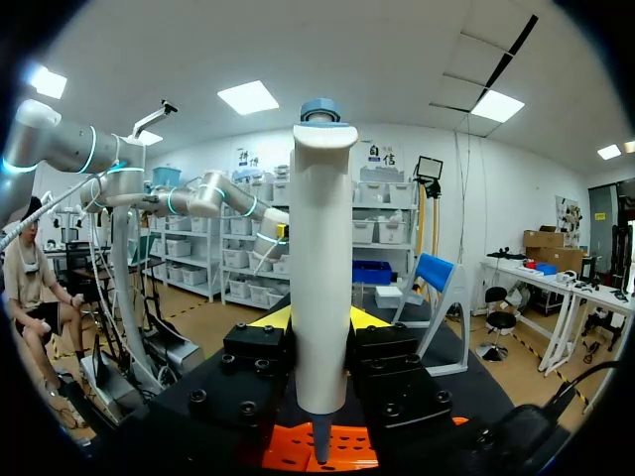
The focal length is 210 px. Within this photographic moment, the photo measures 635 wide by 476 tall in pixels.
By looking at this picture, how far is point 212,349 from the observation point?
1.443 m

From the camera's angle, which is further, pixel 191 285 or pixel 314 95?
pixel 191 285

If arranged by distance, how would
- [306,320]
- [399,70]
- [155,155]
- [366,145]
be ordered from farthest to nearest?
1. [155,155]
2. [366,145]
3. [399,70]
4. [306,320]

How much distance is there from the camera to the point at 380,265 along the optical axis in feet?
8.262

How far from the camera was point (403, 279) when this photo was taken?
2.247 metres

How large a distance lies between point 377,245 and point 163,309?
2.700 meters

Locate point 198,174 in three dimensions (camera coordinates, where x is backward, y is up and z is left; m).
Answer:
(-3.205, 1.039, 2.215)

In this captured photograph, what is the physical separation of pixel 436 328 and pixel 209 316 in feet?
8.028

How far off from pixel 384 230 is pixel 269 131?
232.7 centimetres

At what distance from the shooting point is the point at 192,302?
236.1 cm

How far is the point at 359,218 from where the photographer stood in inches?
99.80

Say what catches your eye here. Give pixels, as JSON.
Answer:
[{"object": "pipette", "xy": [319, 268]}]

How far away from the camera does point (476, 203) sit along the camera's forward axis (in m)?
2.375

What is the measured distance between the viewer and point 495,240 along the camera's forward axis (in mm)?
2302

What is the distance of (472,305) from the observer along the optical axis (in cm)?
235.4

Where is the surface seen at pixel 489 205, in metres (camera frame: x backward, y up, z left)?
(-2.329, 0.381, -2.459)

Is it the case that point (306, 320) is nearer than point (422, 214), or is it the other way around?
point (306, 320)

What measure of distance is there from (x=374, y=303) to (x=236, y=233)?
2.134 metres
